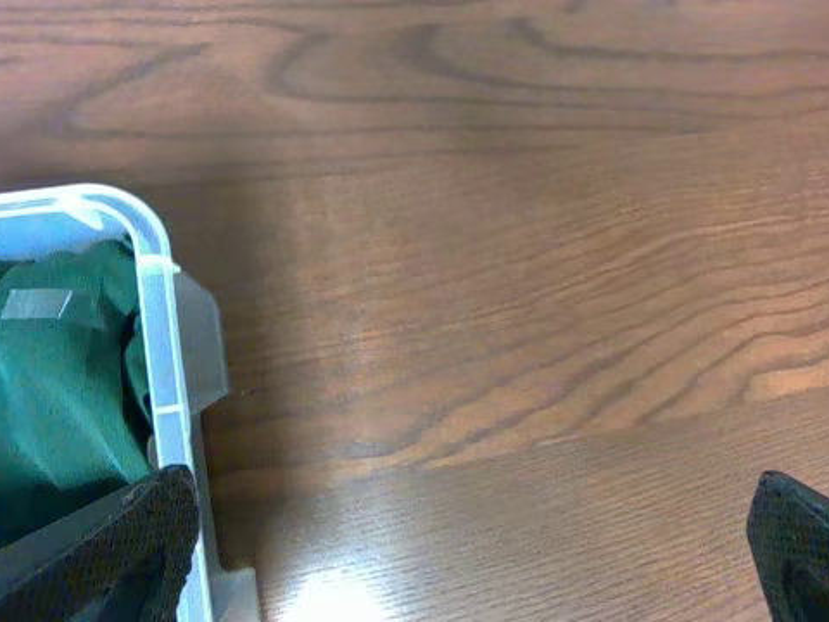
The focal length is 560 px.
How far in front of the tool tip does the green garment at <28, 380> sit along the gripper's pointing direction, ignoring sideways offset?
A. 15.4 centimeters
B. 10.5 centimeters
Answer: B
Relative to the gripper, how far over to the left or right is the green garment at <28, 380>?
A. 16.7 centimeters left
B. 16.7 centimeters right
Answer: A
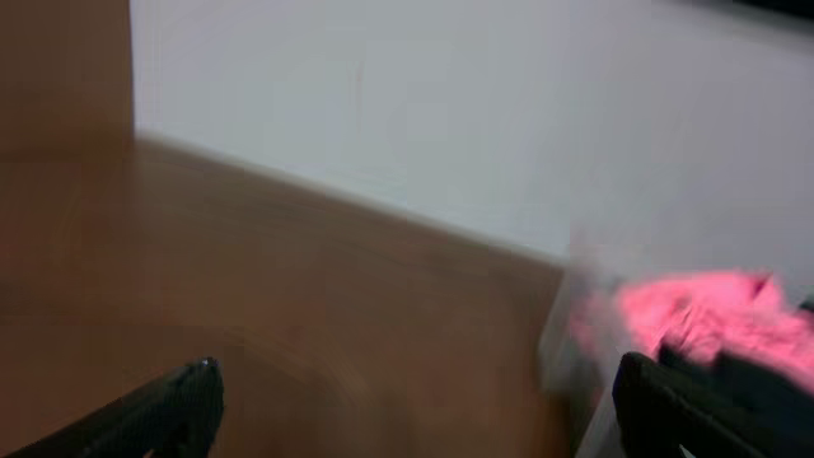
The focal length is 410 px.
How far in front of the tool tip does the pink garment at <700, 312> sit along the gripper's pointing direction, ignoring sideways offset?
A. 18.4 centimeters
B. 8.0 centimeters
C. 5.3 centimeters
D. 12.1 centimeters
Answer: A
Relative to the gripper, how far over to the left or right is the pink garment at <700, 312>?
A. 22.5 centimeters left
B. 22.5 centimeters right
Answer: B
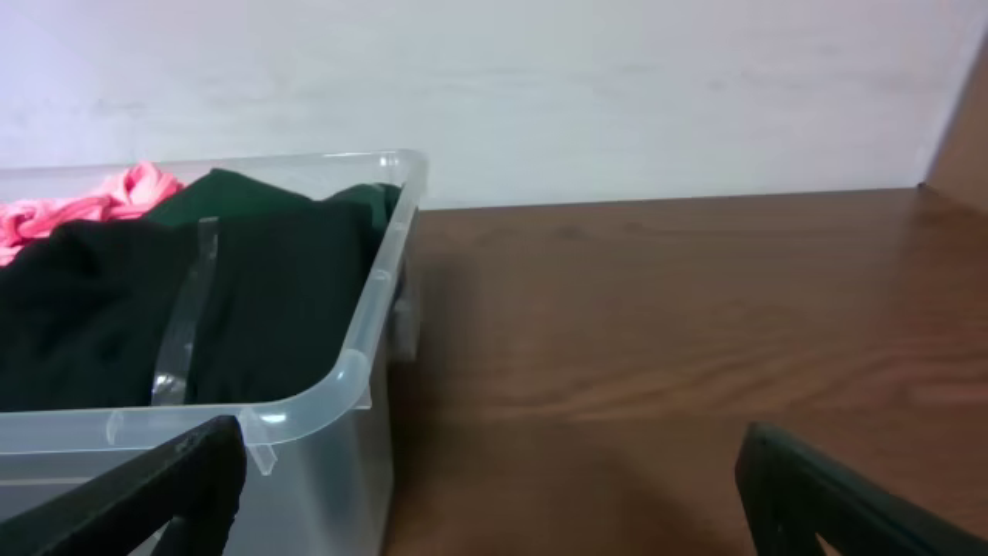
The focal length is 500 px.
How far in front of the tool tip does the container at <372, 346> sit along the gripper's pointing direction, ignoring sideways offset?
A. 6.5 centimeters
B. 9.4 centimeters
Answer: B
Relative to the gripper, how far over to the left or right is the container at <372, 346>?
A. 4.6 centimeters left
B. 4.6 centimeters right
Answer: A
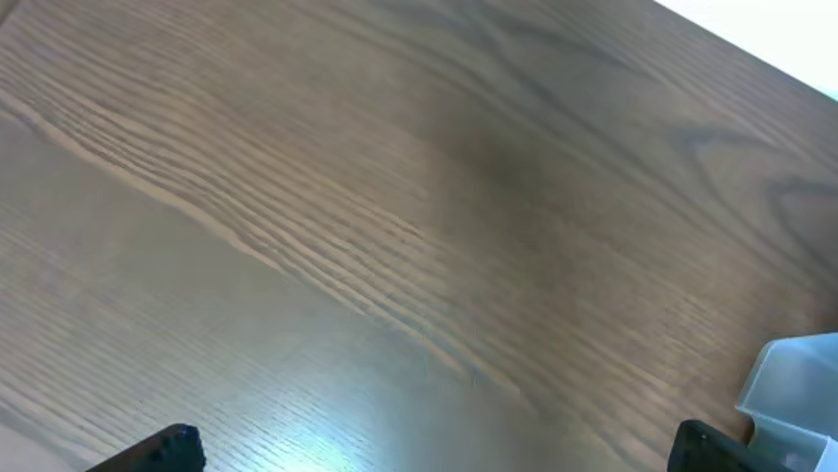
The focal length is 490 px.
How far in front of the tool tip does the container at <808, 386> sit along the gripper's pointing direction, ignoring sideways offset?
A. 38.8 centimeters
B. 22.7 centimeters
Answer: B
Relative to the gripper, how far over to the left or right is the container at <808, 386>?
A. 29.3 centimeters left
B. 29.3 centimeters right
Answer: B
